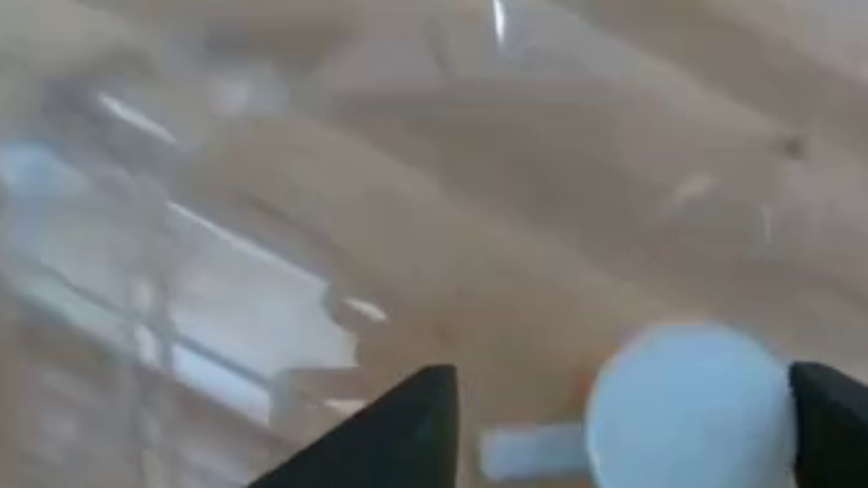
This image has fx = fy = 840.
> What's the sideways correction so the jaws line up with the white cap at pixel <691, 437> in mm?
Right 6 millimetres
